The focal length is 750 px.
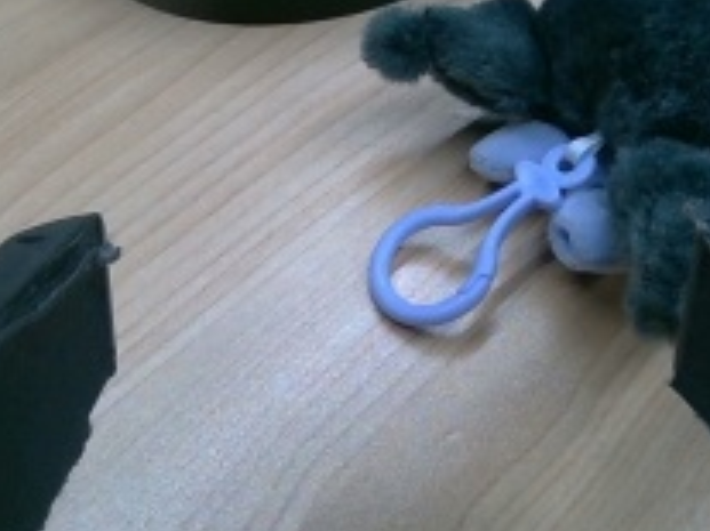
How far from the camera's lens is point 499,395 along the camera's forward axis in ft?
0.476

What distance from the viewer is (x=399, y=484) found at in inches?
5.37

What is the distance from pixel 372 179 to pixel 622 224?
2.48 inches

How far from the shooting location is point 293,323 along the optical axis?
156 mm

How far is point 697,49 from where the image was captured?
13.2 cm

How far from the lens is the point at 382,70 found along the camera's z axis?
0.532 feet

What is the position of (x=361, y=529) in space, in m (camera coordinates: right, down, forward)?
(0.001, 0.046, 0.132)

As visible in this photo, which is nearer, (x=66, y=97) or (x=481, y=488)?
(x=481, y=488)

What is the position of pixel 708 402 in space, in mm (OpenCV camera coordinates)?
(42, 16, 91)

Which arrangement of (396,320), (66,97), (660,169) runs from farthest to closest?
1. (66,97)
2. (396,320)
3. (660,169)

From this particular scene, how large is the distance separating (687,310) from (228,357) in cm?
9.0

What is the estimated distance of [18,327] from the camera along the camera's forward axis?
71mm

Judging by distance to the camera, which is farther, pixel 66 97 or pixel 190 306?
pixel 66 97

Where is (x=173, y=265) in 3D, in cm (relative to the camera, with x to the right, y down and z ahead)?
(-4.1, 0.0, 16.6)

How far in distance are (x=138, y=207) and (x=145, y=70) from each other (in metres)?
0.051

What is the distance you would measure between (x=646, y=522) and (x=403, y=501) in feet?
0.135

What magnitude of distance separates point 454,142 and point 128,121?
0.282 feet

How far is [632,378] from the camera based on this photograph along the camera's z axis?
146 millimetres

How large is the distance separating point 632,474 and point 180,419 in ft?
0.275

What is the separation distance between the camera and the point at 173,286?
16.3 cm

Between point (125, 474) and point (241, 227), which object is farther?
point (241, 227)

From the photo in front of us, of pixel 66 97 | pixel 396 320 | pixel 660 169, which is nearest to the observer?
pixel 660 169

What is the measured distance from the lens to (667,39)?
0.134 m
